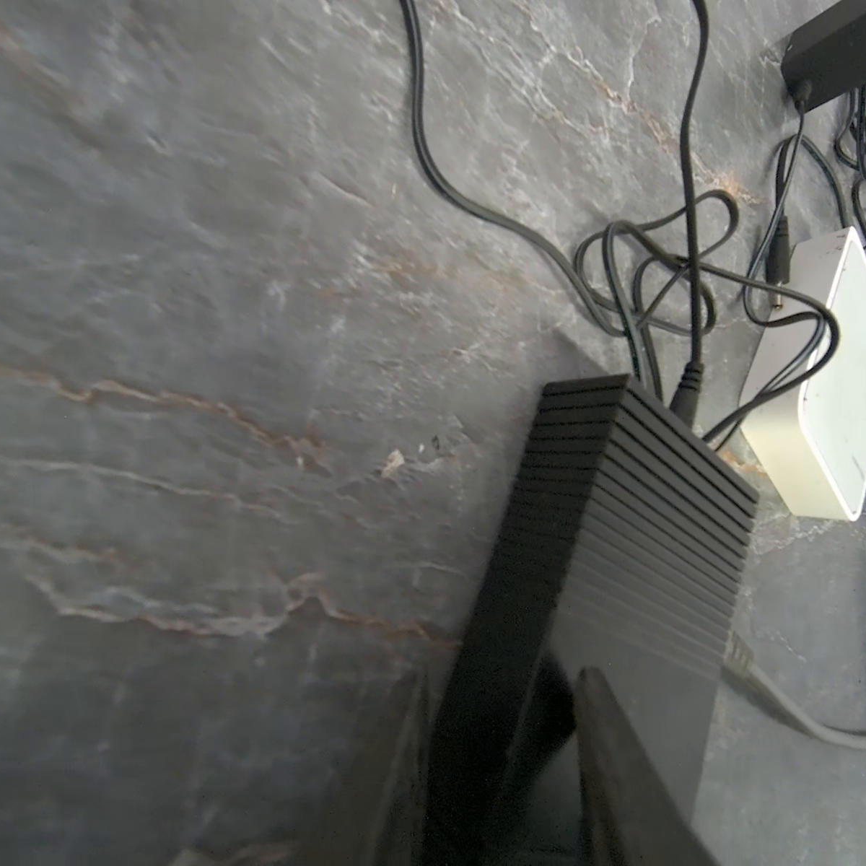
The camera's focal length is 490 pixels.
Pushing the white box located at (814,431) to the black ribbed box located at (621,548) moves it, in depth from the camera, closer
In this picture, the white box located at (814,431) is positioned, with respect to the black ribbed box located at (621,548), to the right.
